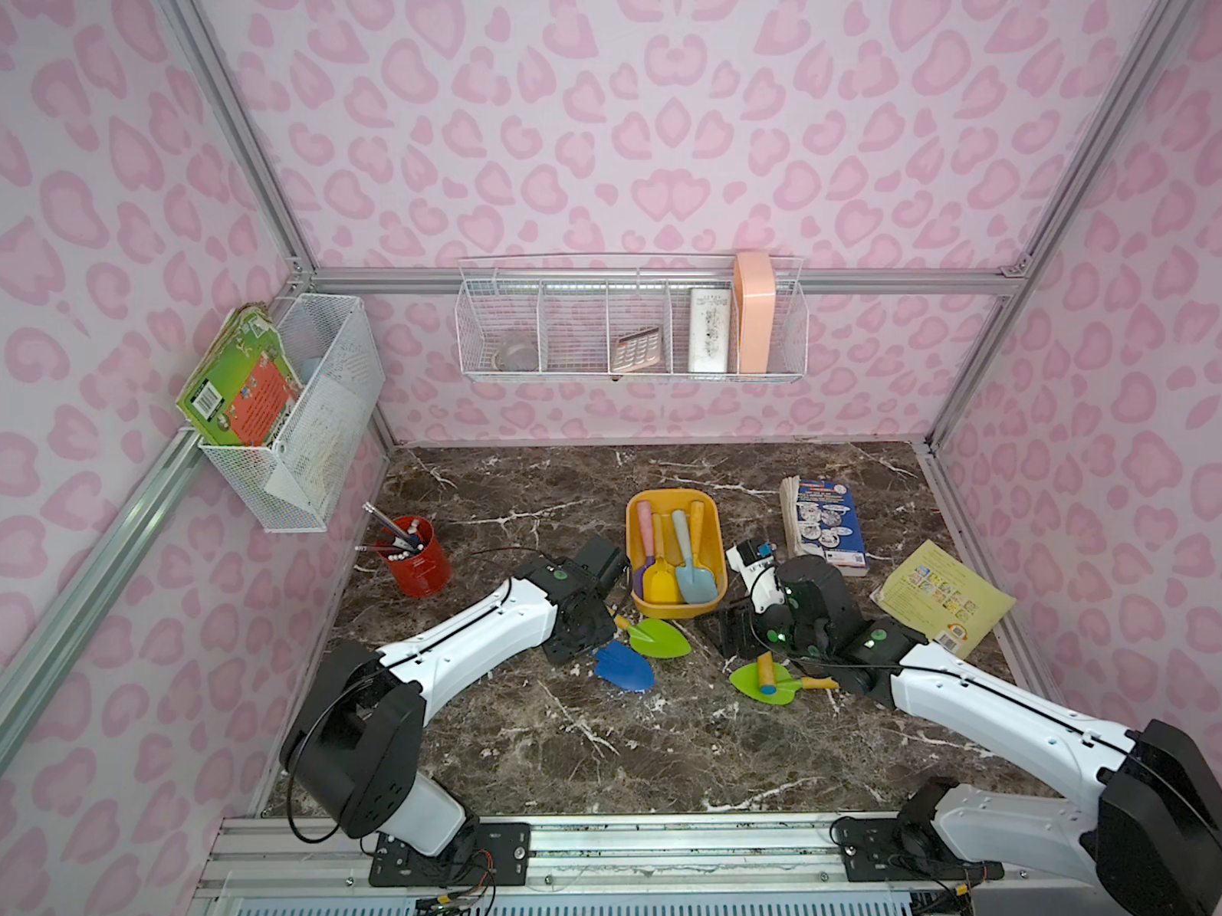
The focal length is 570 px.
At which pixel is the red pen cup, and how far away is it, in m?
(408, 543), 0.971 m
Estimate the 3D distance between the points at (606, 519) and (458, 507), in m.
0.296
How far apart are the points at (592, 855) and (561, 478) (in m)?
0.665
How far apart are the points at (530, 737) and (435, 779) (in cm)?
24.8
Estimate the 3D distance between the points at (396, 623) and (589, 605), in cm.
48.2
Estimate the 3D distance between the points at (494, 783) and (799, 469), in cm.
80.3
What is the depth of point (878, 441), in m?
1.249
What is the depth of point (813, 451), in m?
1.221
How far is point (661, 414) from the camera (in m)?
1.228
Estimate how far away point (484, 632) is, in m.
0.534
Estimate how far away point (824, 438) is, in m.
1.264
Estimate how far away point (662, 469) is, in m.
1.192
